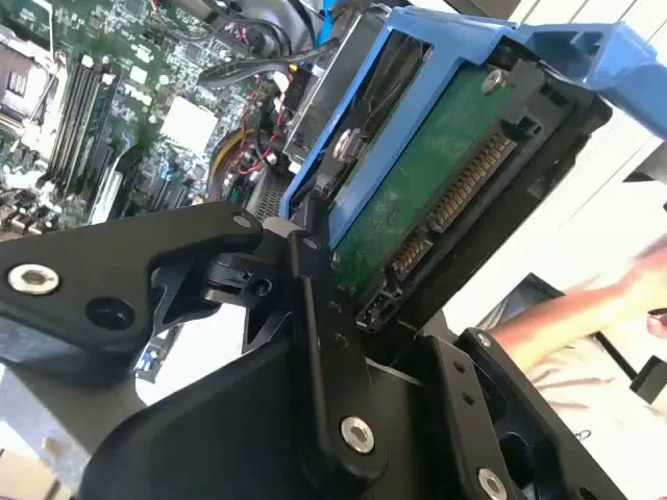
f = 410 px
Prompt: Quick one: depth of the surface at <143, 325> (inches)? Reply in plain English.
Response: Depth: 2.6 inches.

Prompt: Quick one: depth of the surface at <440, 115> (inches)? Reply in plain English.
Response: Depth: 4.5 inches.

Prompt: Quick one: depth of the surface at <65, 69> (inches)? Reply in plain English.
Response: Depth: 15.3 inches.

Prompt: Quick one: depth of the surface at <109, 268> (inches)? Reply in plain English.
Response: Depth: 2.8 inches.

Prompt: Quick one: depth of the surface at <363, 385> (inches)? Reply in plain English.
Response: Depth: 2.9 inches.

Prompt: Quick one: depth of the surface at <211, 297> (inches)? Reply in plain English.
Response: Depth: 4.1 inches.

